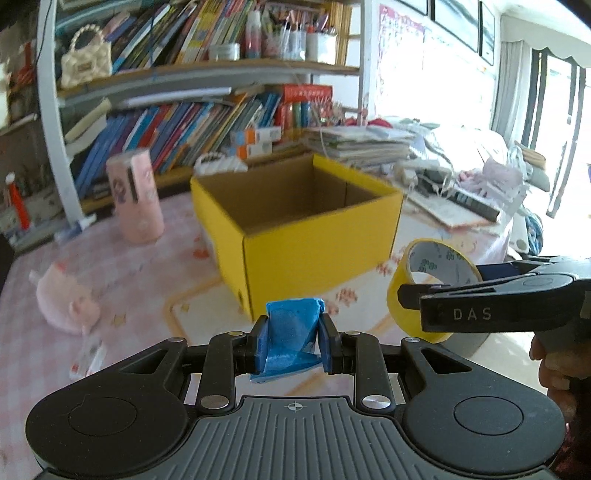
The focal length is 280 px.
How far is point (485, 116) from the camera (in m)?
2.266
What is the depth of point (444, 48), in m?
1.366
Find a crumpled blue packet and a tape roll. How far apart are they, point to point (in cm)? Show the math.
Crumpled blue packet: at (292, 332), depth ≈ 12.8 cm
Tape roll: at (399, 311), depth ≈ 20.0 cm
Difference in the image plane ≈ 8.1 cm
Depth difference = 20.0 − 12.8 = 7.2 cm
Total distance = √(difference in the image plane² + depth difference²) = √(8.1² + 7.2²) = 10.8 cm
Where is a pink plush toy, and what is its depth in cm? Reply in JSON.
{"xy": [67, 299], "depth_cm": 25.4}
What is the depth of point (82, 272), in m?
0.379
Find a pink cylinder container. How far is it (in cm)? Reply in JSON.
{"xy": [137, 196], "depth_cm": 40.0}
